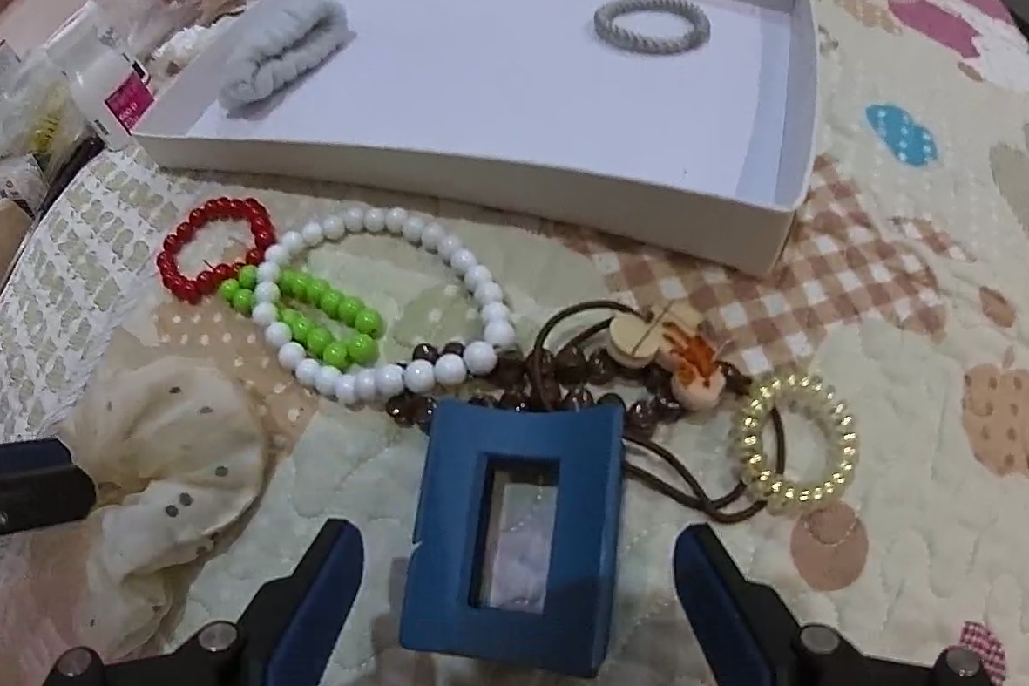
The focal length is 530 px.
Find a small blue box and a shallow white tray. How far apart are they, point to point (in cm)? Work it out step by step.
Small blue box: at (511, 575), depth ≈ 14.0 cm
Shallow white tray: at (477, 83), depth ≈ 21.8 cm
Difference in the image plane ≈ 19.4 cm
Depth difference = 21.8 − 14.0 = 7.8 cm
Total distance = √(difference in the image plane² + depth difference²) = √(19.4² + 7.8²) = 20.9 cm
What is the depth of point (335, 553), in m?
0.10
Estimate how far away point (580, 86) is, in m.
0.21
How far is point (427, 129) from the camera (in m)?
0.21
